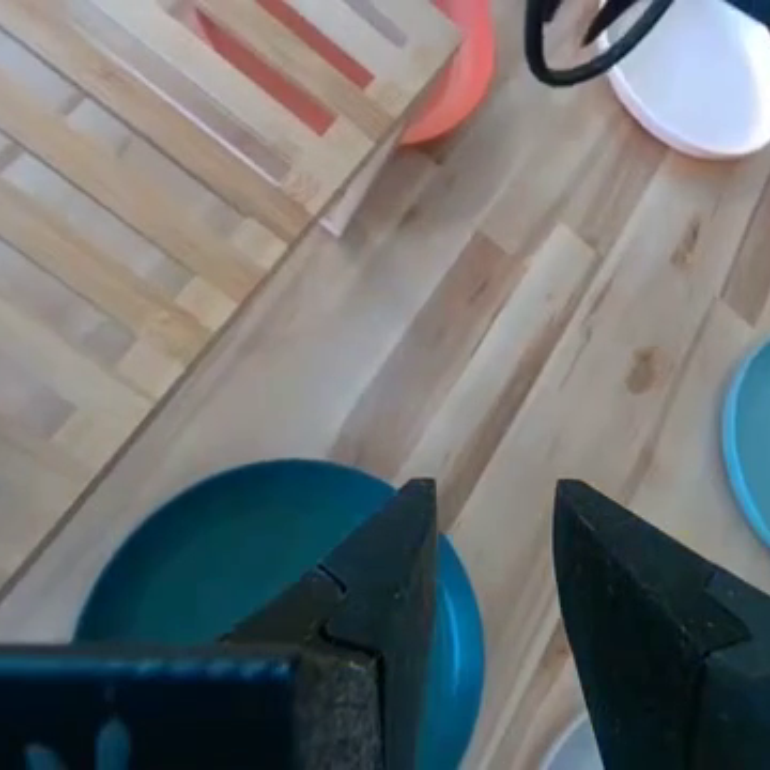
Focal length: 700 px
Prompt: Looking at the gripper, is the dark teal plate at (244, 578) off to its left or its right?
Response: left

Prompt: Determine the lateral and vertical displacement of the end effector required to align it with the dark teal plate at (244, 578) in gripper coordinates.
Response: left: 0.111 meters, down: 0.155 meters

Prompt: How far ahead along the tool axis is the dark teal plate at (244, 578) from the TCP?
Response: 0.202 meters

